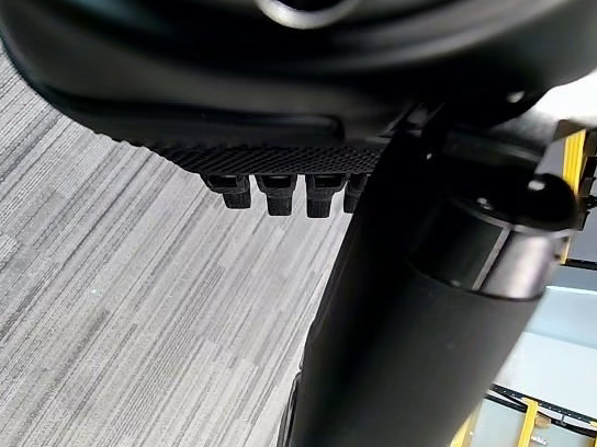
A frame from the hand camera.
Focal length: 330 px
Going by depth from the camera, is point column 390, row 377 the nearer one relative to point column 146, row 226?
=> Yes
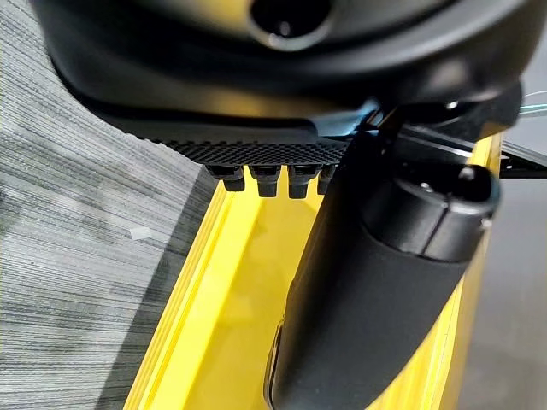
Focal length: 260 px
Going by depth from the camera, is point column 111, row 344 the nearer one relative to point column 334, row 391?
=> No
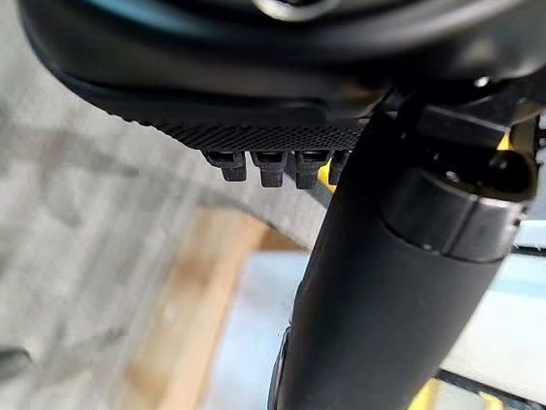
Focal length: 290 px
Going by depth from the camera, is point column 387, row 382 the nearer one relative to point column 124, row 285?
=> Yes
